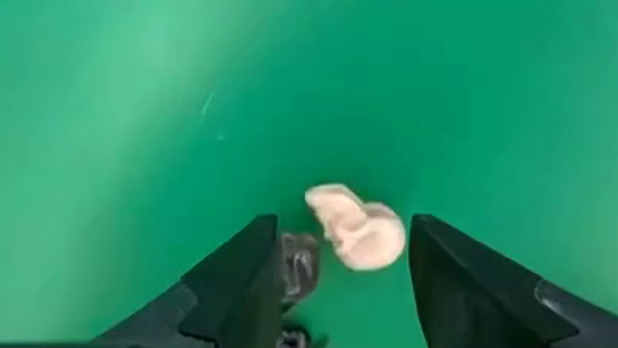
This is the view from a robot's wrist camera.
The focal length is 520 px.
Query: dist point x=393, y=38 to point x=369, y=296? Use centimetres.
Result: 7.7cm
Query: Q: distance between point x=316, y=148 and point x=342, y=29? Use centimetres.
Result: 3.5cm
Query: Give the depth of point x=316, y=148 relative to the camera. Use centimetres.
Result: 15.1cm
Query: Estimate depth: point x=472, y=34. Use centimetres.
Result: 15.6cm
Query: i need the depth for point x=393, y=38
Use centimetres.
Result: 15.1cm
